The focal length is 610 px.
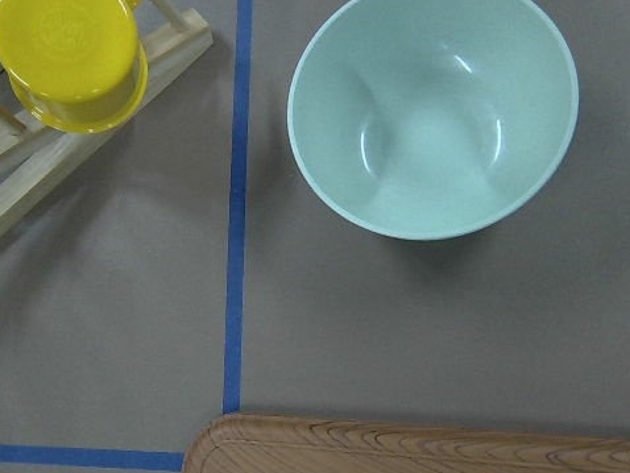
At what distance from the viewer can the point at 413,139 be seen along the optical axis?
0.342 m

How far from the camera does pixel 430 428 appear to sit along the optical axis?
307 millimetres

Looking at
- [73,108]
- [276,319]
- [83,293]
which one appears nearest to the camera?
[73,108]

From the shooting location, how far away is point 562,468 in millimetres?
283

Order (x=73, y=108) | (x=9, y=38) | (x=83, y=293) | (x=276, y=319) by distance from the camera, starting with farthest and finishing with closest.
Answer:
(x=83, y=293) → (x=276, y=319) → (x=73, y=108) → (x=9, y=38)

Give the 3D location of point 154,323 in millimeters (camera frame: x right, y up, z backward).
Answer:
(-95, -52, -361)

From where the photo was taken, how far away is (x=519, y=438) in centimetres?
29.5

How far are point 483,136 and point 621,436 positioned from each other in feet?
0.538

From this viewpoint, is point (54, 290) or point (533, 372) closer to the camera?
point (533, 372)

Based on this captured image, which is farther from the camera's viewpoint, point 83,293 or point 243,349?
point 83,293

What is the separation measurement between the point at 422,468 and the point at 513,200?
0.136 metres

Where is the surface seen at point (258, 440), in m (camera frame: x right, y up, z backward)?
(-0.030, -0.108, -0.320)

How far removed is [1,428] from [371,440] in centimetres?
22.9

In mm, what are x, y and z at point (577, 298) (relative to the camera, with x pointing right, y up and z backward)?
(132, -31, -309)

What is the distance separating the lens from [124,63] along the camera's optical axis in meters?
0.303

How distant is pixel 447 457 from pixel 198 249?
181 millimetres

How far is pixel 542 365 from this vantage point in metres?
0.305

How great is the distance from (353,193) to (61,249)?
19.6 centimetres

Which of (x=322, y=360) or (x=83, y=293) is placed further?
(x=83, y=293)

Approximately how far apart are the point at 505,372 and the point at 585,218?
8.9 cm

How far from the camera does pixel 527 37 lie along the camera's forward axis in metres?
0.299

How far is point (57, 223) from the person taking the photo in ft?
1.291

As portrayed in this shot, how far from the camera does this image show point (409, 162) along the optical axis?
34.0 cm
